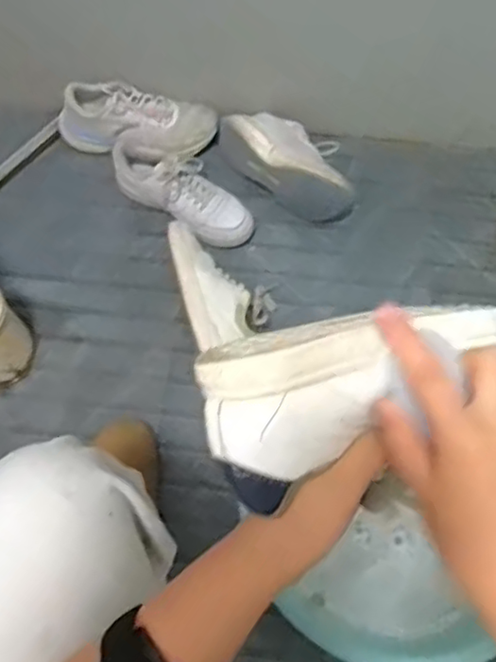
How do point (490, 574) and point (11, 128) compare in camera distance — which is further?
point (11, 128)

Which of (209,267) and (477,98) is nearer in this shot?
(209,267)

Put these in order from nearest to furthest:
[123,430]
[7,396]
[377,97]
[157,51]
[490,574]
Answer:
[490,574]
[123,430]
[7,396]
[157,51]
[377,97]

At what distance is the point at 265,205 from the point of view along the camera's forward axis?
97.5cm

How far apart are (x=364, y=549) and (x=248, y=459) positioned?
47.1 centimetres

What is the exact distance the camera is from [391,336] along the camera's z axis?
32.1cm

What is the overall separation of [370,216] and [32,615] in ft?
2.502

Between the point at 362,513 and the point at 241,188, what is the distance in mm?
519

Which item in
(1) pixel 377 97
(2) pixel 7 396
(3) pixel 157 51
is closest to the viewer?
(2) pixel 7 396

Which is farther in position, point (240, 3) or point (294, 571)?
point (240, 3)

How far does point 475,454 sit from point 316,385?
8.7 cm

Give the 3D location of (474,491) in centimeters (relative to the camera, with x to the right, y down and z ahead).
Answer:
(11.4, 8.1, 31.2)

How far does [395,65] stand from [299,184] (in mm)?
385

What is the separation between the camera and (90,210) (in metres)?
0.978

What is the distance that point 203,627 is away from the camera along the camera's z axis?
1.089ft

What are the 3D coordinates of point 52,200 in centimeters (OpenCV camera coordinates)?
(-30.1, -20.2, 97.8)

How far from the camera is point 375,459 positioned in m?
0.332

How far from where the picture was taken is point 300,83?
112.6cm

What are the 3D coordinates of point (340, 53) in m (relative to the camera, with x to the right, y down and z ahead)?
(0.168, -0.503, 1.118)

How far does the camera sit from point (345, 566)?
0.733m

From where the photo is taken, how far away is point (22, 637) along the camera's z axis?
38.7 cm

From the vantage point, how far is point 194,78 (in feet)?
3.455

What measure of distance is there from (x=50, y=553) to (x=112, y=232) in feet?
2.109
